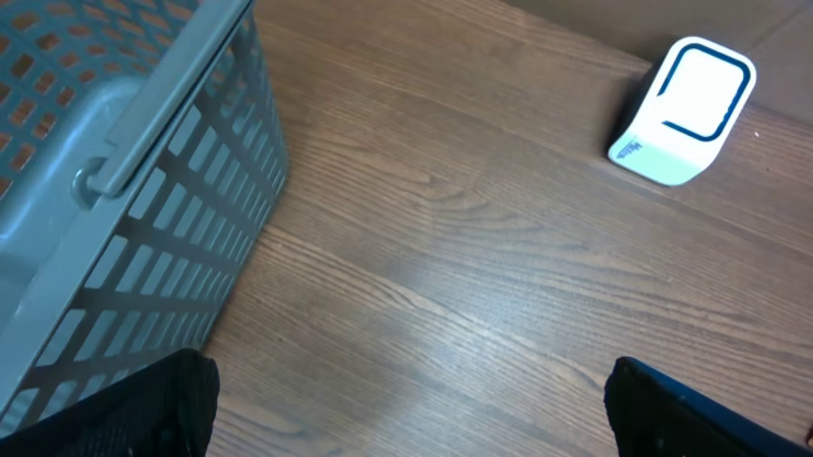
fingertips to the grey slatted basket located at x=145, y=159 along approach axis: 0.086 m
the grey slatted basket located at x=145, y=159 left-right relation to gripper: left
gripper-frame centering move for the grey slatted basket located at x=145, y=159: left: 0.103 m, up: 0.026 m
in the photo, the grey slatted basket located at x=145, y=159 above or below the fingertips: above
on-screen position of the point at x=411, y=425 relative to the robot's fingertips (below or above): below
